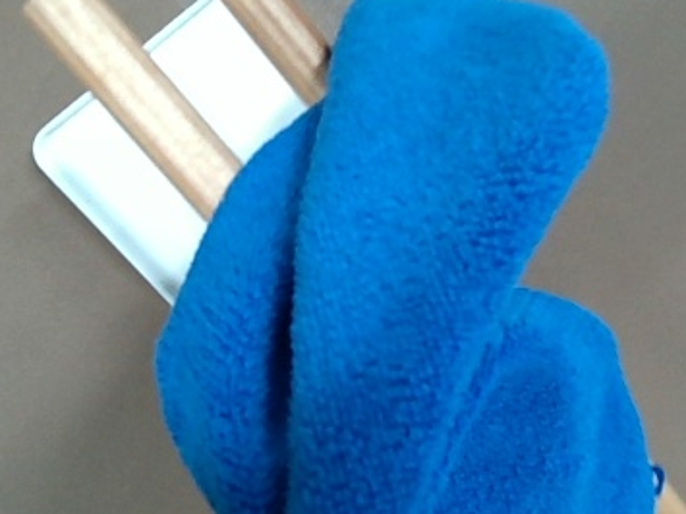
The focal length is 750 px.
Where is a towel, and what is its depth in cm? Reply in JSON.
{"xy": [414, 312], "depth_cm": 10.0}
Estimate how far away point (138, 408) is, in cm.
28.8
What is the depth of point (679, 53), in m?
0.34
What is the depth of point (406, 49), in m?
0.11
